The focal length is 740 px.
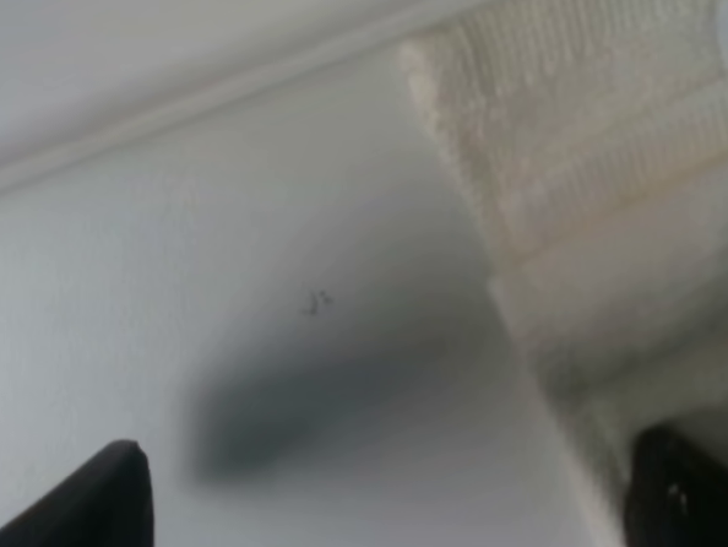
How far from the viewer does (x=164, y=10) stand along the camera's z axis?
103 mm

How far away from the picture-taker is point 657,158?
0.11 metres

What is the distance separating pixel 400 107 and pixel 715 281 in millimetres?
54

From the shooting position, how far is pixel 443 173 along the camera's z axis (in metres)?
0.11

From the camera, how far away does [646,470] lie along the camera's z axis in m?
0.12

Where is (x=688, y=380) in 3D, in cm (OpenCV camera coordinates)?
(5.1, 1.7, 11.7)

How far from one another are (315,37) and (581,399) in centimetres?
6.8

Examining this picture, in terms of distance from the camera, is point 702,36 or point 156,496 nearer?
point 702,36

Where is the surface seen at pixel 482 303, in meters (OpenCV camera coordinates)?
(0.018, 0.005, 0.115)

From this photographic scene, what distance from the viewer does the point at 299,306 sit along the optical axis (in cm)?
11.6

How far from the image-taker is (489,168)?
0.11m

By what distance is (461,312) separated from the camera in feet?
0.38

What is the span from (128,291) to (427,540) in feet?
0.21

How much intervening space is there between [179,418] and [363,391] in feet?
0.10

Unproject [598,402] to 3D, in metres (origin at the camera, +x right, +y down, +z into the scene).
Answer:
(0.037, 0.021, 0.119)

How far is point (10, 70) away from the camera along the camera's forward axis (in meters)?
0.11

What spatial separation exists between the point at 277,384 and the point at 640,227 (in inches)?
2.39

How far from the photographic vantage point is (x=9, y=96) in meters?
0.11
